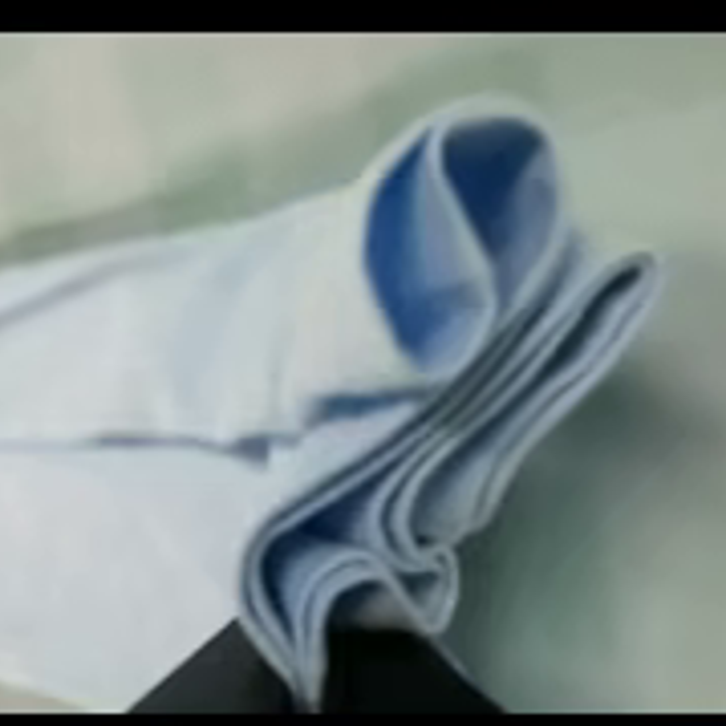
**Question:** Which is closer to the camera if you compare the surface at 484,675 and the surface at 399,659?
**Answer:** The surface at 399,659.

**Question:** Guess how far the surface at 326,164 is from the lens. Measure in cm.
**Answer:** 20 centimetres.

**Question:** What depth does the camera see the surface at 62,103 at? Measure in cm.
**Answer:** 26 centimetres.

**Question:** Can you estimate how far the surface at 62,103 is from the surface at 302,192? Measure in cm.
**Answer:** 9 centimetres.

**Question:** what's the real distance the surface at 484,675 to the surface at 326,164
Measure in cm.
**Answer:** 12 centimetres.

